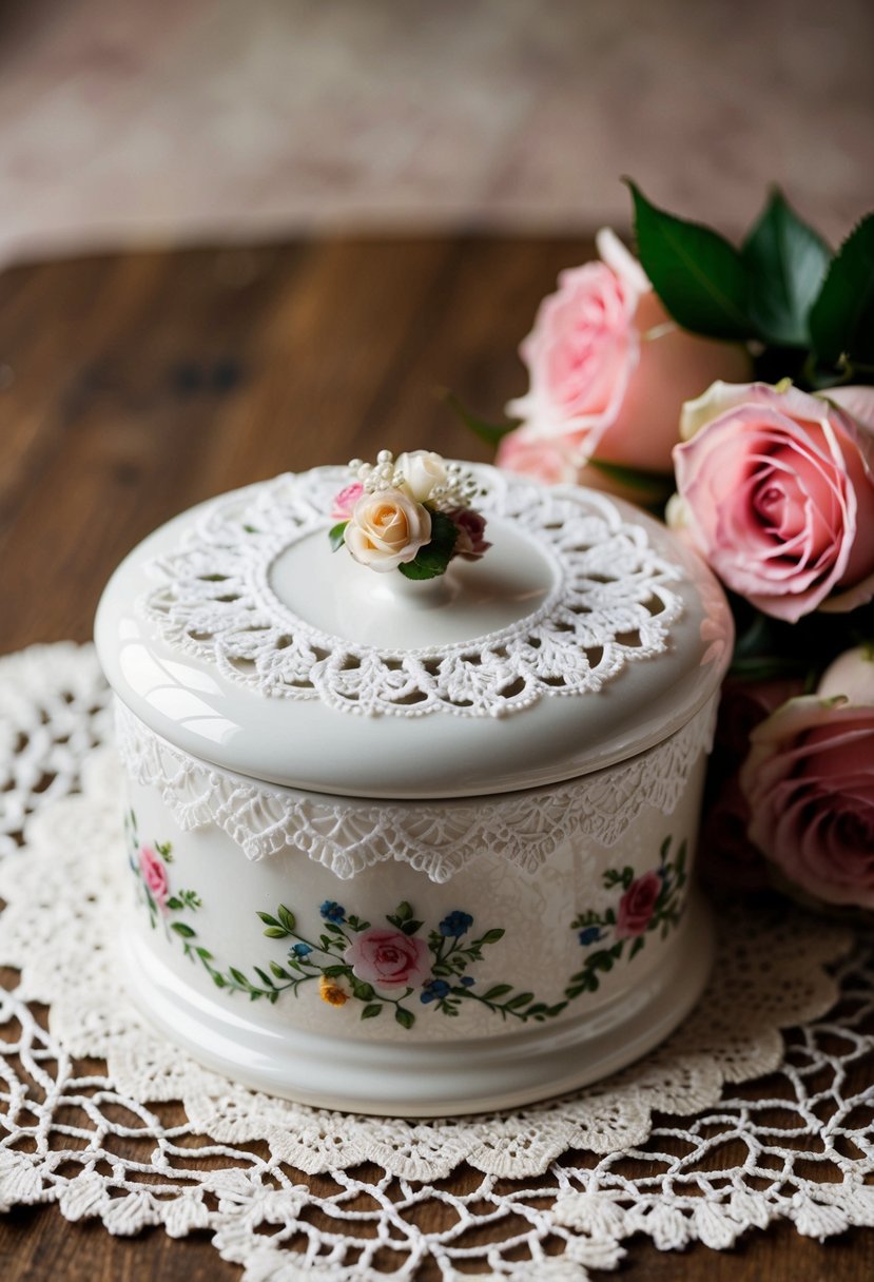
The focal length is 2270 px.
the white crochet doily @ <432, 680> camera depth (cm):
51.2
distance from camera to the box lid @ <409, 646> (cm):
52.4
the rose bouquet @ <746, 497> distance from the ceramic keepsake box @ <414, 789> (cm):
12.7
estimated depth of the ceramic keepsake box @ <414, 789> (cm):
49.8
